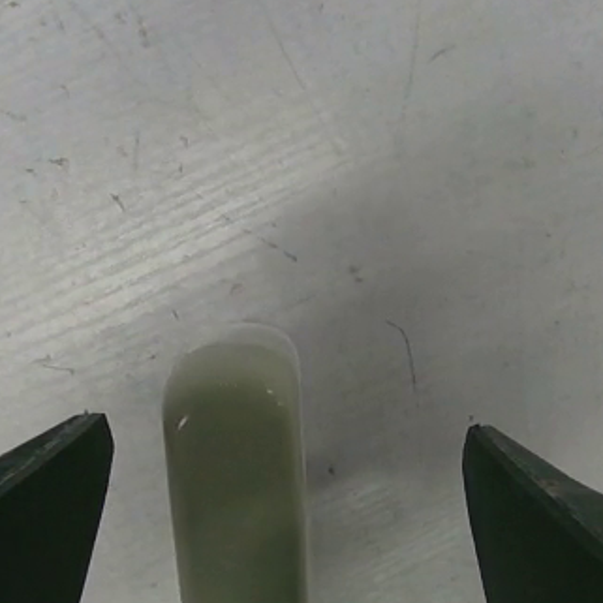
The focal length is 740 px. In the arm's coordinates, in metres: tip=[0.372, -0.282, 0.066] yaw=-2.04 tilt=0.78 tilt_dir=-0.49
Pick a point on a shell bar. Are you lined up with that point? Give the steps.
Shell bar: at (241, 553)
Spot straight below the gripper: (283, 438)
Gap right in the picture ~ -0.009 m
Gap up in the picture ~ -0.025 m
Picture right, in the arm's axes = (cos(yaw), sin(yaw)) = (cos(-2.04), sin(-2.04)) = (-0.452, -0.892)
Picture up, in the arm's axes = (-sin(yaw), cos(yaw)) = (0.892, -0.452)
Move = gap right * picture right + gap up * picture up = -0.009 * (-0.452, -0.892) + (-0.025) * (0.892, -0.452) = (-0.018, 0.019) m
New position = tip + move = (0.372, -0.282) + (-0.018, 0.019) = (0.354, -0.263) m
Distance to move = sqrt((-0.018)**2 + 0.019**2) = 0.026 m
Lined up (within 0.02 m)? 0.026 >= 0.02, so no
